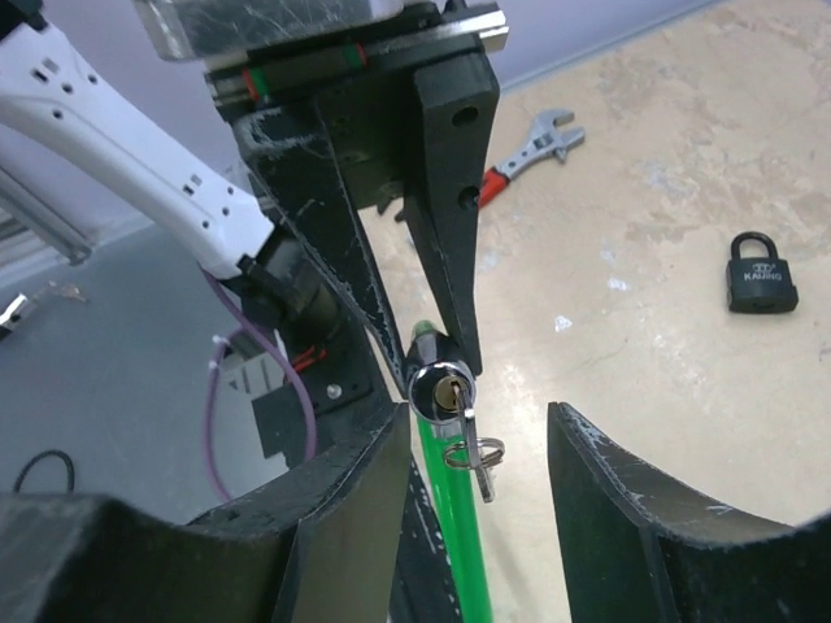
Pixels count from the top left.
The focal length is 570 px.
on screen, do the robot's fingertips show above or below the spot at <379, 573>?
above

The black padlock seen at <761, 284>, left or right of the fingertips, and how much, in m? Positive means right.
+0.254

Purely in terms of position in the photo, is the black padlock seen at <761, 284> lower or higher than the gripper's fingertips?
higher

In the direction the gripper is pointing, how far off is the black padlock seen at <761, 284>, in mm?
287

